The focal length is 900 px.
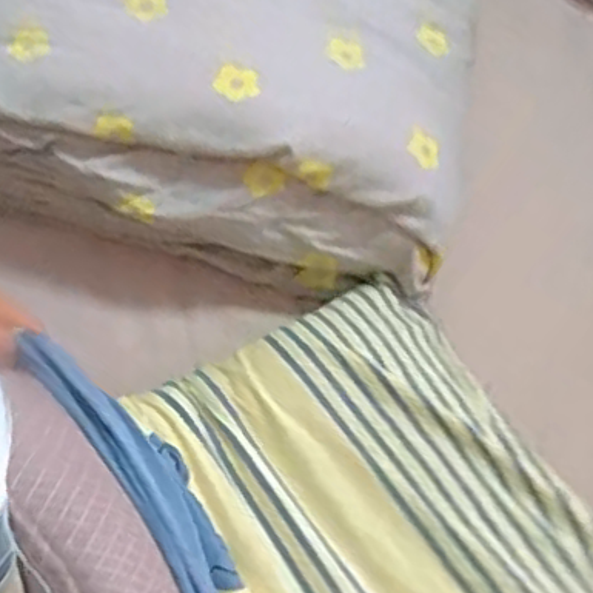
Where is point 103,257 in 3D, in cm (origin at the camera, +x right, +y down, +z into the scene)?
(-20.4, -4.0, 92.8)

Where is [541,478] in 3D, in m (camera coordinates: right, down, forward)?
(0.211, 0.161, 0.822)

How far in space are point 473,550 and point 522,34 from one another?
2.412ft

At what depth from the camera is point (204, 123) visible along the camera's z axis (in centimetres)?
80.5

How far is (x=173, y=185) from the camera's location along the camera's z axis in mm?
827

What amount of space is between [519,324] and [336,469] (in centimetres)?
36.3

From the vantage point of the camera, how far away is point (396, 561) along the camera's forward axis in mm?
747

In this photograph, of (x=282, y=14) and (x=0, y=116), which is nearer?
(x=0, y=116)

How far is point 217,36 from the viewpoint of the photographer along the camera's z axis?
851mm

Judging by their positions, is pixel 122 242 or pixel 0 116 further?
pixel 122 242

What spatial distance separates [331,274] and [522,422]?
0.832 ft

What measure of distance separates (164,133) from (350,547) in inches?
15.47

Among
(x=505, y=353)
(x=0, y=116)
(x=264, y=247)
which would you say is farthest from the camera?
(x=505, y=353)

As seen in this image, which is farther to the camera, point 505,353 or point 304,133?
point 505,353

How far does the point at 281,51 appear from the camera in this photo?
2.825 ft

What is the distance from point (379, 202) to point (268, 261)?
0.125 m

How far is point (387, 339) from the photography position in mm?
864

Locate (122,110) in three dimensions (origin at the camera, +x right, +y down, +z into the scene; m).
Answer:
(-0.157, -0.166, 0.797)

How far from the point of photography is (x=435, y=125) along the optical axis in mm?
918

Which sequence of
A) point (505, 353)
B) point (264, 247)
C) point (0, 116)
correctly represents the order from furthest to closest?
point (505, 353), point (264, 247), point (0, 116)

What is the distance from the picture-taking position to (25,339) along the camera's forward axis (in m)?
0.521

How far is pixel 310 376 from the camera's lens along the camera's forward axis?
32.77 inches

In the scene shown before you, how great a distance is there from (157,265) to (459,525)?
395 mm
